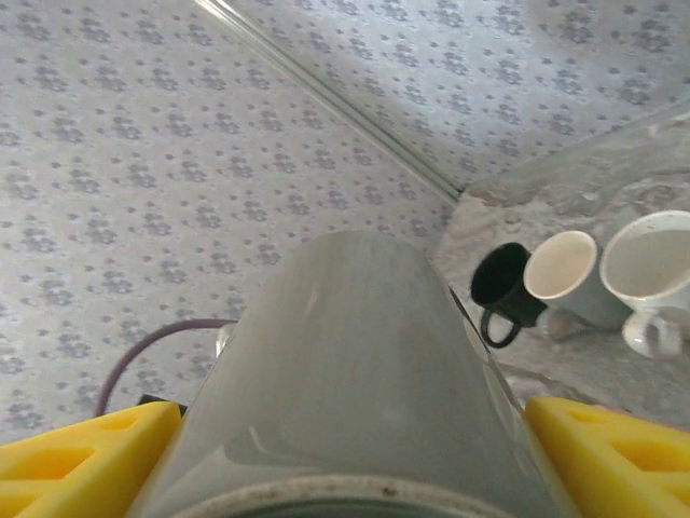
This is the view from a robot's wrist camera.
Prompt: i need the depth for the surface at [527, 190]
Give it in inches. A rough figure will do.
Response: 29in

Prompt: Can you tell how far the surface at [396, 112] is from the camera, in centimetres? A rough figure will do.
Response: 86cm

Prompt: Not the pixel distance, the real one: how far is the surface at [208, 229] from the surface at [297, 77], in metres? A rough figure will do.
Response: 0.36m

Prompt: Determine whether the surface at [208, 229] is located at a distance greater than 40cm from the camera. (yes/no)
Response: yes

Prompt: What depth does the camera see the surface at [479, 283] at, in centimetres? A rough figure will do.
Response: 54cm

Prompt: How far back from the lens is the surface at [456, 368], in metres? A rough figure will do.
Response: 0.08m

